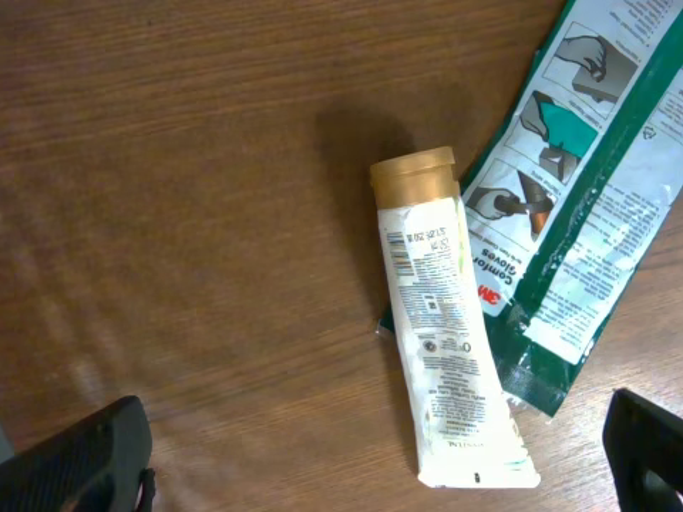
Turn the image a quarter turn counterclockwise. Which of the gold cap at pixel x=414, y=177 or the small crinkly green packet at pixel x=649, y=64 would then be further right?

the gold cap

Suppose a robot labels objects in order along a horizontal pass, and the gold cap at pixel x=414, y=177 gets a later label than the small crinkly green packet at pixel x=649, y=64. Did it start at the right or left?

right

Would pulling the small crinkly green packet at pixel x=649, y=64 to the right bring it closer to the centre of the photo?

no

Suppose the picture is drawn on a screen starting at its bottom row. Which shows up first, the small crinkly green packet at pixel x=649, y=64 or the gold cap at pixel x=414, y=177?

the gold cap

